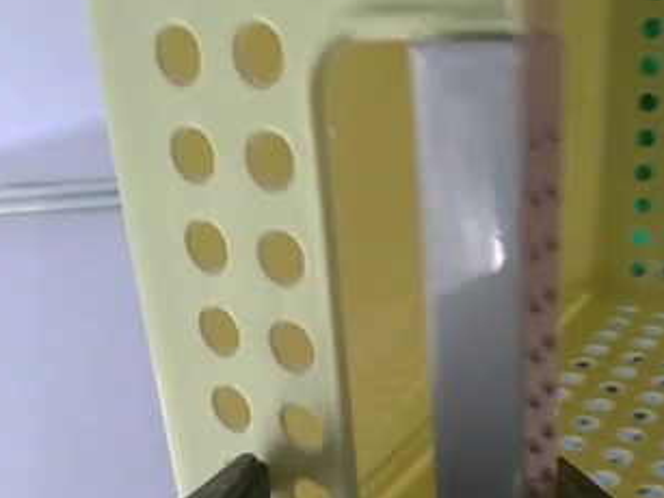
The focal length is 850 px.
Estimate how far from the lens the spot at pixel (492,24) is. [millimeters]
96 millimeters
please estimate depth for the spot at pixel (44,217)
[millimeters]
1059 millimeters
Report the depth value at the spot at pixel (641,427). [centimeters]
26.5 centimeters
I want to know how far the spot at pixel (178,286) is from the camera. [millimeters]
139 millimeters
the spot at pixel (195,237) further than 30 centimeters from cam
no
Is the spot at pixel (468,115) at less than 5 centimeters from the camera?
no
